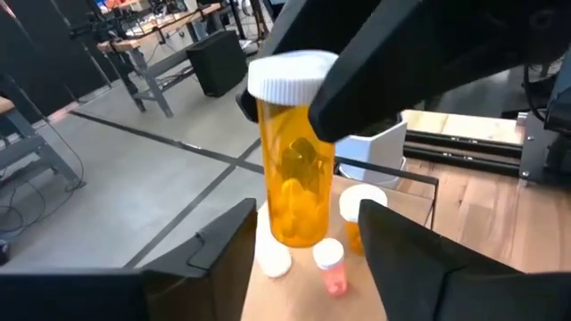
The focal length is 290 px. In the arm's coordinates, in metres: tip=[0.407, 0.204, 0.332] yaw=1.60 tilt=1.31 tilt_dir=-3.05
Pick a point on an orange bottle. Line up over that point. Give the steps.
Orange bottle: pixel (294, 169)
Going straight down, the gripper lands at: (313, 213)
Offset right in the picture ≈ -0.002 m
Offset up in the picture ≈ 0.002 m
Picture right, in the arm's axes = (cos(yaw), sin(yaw)) = (cos(1.60), sin(1.60)) = (-0.029, 1.000)
Picture up, in the arm's axes = (-sin(yaw), cos(yaw)) = (-1.000, -0.029)
Move = offset right · picture right + offset up · picture up = -0.002 · (-0.029, 1.000) + 0.002 · (-1.000, -0.029) = (-0.002, -0.002) m
Target = tip + move = (0.407, 0.204) + (-0.002, -0.002) = (0.405, 0.202) m
Length of the move = √((-0.002)² + (-0.002)²) = 0.003 m
Lined up before the move (within 0.02 m)? 0.003 < 0.02, so yes
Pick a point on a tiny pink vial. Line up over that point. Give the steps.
Tiny pink vial: pixel (330, 259)
Going straight down, the gripper lands at: (313, 213)
Offset right in the picture ≈ -0.006 m (measured in the arm's xy plane; from this camera angle, the point appears right of the landing spot)
Offset up in the picture ≈ 0.075 m (measured in the arm's xy plane; from this camera angle, the point appears below the landing spot)
Picture right, in the arm's axes = (cos(yaw), sin(yaw)) = (cos(1.60), sin(1.60)) = (-0.029, 1.000)
Picture up, in the arm's axes = (-sin(yaw), cos(yaw)) = (-1.000, -0.029)
Move = offset right · picture right + offset up · picture up = -0.006 · (-0.029, 1.000) + 0.075 · (-1.000, -0.029) = (-0.075, -0.008) m
Target = tip + move = (0.407, 0.204) + (-0.075, -0.008) = (0.332, 0.196) m
Length of the move = √((-0.075)² + (-0.008)²) = 0.075 m
Lined up before the move (within 0.02 m)? 0.075 ≥ 0.02, so no
